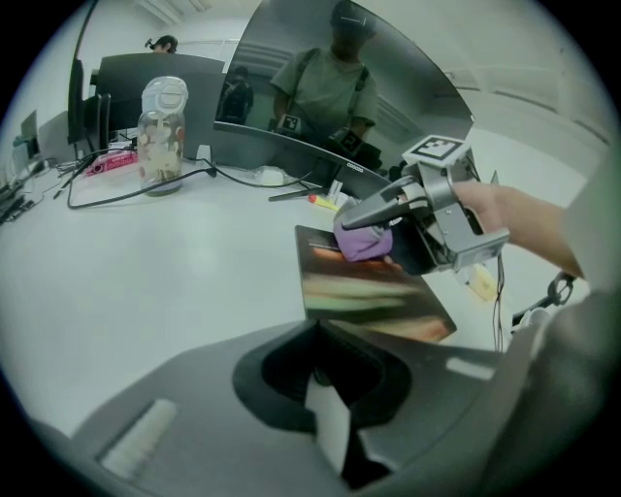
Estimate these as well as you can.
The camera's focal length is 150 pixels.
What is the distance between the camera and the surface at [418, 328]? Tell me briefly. The distance between the lens and the surface at [418, 328] is 14 cm.
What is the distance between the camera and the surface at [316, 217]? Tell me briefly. The distance between the lens and the surface at [316, 217] is 28 cm.
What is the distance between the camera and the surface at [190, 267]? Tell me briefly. The distance between the lens and the surface at [190, 267] is 11 cm.
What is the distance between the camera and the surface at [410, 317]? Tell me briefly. The distance between the lens and the surface at [410, 317] is 15 cm.
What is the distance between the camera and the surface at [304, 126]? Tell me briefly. The distance between the lens and the surface at [304, 126] is 24 cm.
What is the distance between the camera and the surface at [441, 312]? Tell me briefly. The distance between the lens and the surface at [441, 312] is 18 cm.
